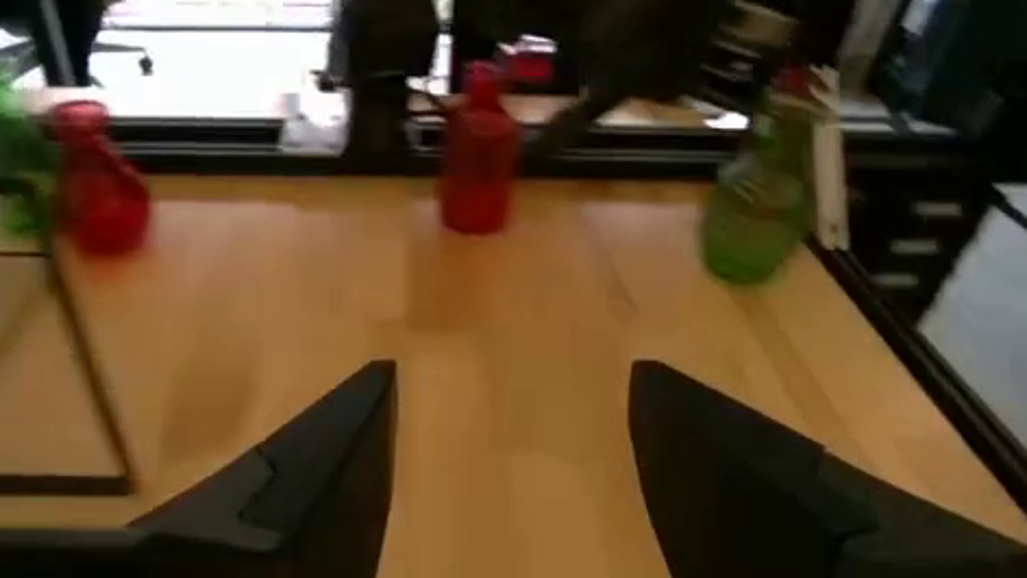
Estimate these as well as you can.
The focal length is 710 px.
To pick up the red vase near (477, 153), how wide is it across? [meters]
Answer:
around 0.055 m
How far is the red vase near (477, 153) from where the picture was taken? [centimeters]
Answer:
around 52.1 cm
